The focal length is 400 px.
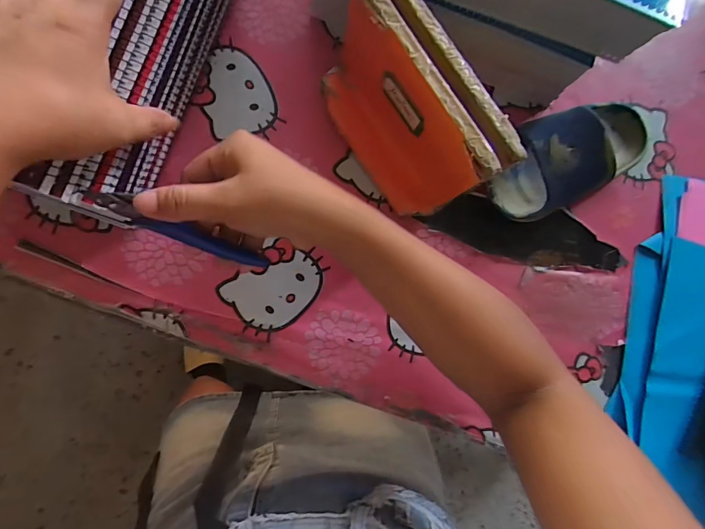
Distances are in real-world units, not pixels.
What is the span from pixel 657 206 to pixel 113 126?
0.49 meters

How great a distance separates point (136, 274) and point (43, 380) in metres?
1.04

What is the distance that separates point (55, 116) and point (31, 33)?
42mm

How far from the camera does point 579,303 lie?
15.31 inches

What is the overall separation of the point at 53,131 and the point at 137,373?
3.582 feet

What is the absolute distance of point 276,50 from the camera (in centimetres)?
36.4

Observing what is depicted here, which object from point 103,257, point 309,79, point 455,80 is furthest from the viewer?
point 309,79

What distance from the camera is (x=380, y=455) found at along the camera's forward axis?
448mm

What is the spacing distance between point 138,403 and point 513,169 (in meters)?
1.17

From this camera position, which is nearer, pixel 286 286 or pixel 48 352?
pixel 286 286

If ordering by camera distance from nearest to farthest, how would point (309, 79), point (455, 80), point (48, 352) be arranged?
point (455, 80) → point (309, 79) → point (48, 352)

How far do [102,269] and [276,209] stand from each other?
0.18 meters

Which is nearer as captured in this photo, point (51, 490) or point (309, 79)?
point (309, 79)

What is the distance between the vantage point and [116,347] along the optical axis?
1.10m

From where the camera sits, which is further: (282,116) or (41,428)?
(41,428)

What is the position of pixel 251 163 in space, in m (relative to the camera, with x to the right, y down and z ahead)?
(-0.062, -0.062, 0.246)

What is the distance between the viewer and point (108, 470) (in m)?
1.12

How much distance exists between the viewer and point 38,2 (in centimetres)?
20.4

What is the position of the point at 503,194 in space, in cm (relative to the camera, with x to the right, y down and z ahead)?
(14.1, -6.5, 37.2)

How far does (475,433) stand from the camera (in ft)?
1.19

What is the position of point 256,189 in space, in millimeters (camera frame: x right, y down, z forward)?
(-58, -45, 242)

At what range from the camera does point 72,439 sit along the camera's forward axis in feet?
3.60

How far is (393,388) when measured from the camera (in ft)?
1.18
